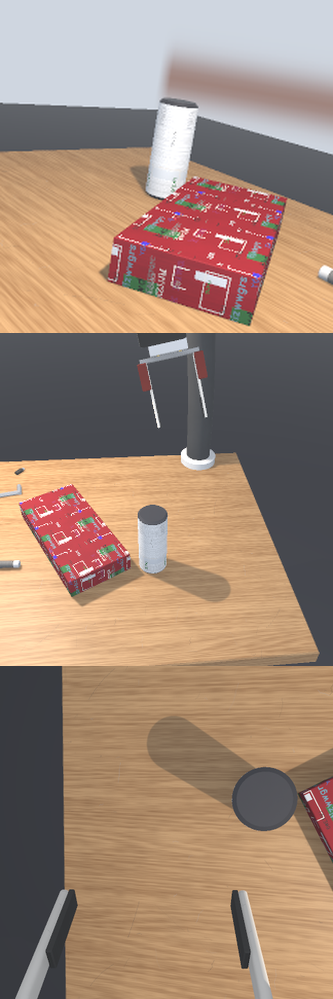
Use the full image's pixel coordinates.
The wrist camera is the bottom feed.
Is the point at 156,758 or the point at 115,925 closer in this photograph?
the point at 156,758

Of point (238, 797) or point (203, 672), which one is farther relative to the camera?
point (203, 672)

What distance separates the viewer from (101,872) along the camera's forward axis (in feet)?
1.541

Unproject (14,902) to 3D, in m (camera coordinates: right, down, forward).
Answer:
(-0.524, 0.240, 1.225)

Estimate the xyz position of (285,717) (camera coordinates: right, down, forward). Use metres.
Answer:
(0.137, -0.132, 0.399)

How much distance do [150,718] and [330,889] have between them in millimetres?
298

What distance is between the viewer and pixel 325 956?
41.5 centimetres

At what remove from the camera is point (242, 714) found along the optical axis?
0.409 m

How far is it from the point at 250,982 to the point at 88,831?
284mm

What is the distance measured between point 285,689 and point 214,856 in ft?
0.690

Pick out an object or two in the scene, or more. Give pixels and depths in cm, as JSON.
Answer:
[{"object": "can", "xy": [264, 799], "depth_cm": 28.4}]

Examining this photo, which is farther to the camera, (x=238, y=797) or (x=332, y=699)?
(x=332, y=699)

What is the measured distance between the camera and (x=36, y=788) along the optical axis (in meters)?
1.163

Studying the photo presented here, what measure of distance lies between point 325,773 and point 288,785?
0.478 feet

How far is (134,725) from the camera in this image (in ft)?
1.443

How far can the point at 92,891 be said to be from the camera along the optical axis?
0.475 metres

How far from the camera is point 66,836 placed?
0.476 metres

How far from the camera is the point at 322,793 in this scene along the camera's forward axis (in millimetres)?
359
